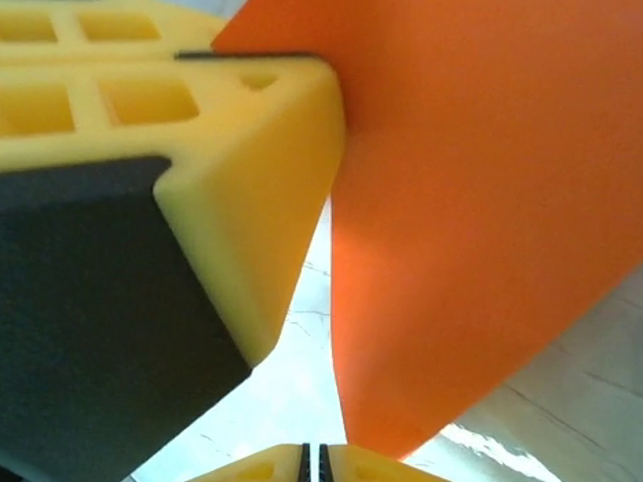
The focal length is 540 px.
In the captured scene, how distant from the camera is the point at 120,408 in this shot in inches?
2.51

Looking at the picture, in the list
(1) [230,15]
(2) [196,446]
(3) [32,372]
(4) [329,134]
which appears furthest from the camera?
(2) [196,446]

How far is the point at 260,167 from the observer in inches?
2.34

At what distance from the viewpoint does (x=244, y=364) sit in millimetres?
70

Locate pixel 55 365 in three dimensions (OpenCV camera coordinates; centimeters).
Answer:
(-2.7, 1.3, 5.4)

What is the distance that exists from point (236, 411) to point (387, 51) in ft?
0.40

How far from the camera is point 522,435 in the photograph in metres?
0.08

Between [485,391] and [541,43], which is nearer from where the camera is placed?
[541,43]

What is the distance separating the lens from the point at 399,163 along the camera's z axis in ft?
0.26

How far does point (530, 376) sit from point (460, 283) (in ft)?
0.06

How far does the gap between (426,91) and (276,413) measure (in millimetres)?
99

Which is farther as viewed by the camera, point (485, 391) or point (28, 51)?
point (485, 391)

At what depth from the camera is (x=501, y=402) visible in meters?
0.08

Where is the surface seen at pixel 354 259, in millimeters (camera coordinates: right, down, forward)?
(6, 3, 92)

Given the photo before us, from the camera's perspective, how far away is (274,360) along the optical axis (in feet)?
0.43

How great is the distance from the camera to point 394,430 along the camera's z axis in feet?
0.32

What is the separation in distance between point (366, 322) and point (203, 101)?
0.05 meters

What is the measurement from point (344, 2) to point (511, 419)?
6.5 cm

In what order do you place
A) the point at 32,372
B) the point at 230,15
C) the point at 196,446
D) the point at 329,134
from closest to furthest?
the point at 32,372 < the point at 329,134 < the point at 230,15 < the point at 196,446

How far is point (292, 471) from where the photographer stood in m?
0.07

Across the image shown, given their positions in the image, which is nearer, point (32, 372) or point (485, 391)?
point (32, 372)

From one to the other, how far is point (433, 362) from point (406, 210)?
2.6 cm

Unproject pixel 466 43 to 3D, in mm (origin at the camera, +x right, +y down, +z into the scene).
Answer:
(17, -23, 65)
